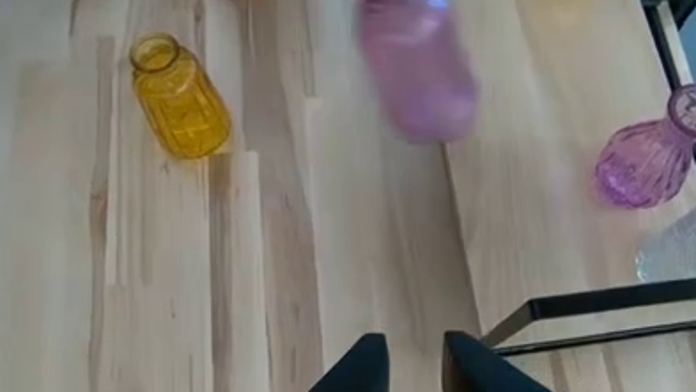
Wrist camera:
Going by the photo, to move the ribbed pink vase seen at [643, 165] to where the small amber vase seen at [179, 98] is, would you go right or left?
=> left
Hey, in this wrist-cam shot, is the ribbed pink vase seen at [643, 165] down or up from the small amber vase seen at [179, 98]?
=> down
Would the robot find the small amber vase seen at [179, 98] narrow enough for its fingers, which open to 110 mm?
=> yes
